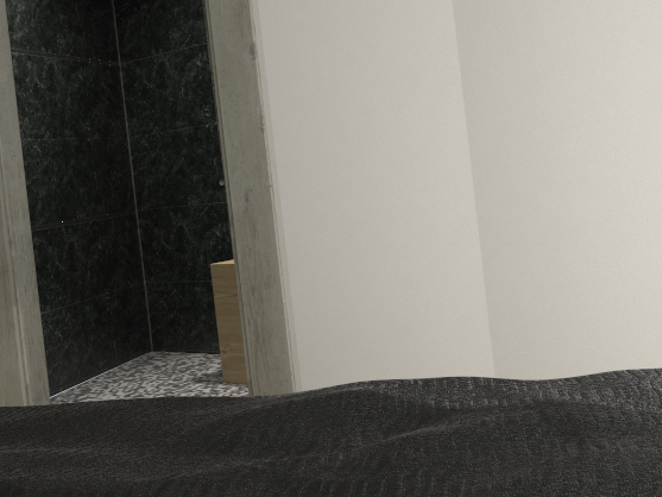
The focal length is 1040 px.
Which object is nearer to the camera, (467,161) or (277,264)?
(467,161)

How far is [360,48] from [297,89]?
29cm

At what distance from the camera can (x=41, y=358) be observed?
186 inches

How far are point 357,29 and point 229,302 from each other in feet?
9.47

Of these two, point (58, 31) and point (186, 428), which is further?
point (58, 31)

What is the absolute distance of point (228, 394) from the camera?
20.1 feet

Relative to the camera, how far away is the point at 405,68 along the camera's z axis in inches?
148

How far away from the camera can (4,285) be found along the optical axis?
4606mm

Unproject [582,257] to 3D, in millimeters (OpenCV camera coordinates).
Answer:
(878, 31, 3593)

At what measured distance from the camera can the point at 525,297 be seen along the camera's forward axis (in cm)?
370

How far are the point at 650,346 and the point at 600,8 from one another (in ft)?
3.82

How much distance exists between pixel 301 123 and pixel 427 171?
20.3 inches

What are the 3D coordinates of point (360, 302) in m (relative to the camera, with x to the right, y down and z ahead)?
(0.11, 0.20, 3.91)

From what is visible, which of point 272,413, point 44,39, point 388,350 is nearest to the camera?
point 272,413

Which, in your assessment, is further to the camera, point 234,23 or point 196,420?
point 234,23

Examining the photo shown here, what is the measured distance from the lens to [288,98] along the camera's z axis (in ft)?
12.8

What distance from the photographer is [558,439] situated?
1.62 meters

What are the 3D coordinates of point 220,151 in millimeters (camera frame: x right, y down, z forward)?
(-763, -675, 7213)

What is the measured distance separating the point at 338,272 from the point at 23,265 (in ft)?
5.04

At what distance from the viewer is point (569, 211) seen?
359cm

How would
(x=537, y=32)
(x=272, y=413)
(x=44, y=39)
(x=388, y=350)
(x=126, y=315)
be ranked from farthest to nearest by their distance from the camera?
(x=126, y=315) > (x=44, y=39) > (x=388, y=350) > (x=537, y=32) > (x=272, y=413)

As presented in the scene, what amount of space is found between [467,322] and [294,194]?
807mm

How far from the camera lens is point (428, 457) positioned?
1.61 meters
